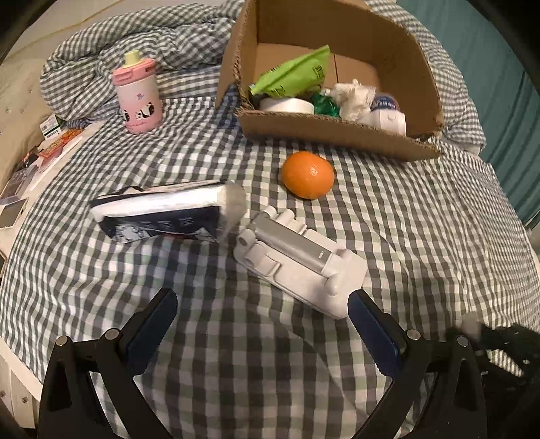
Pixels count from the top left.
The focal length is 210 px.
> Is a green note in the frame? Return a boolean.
False
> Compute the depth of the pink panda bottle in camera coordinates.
It's roughly 25.4 centimetres from the lens.
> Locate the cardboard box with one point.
x=337, y=132
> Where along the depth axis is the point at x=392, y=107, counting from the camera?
That's 23.0 centimetres.
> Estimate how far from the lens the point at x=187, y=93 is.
I'd say 34.1 centimetres.
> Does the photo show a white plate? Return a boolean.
False
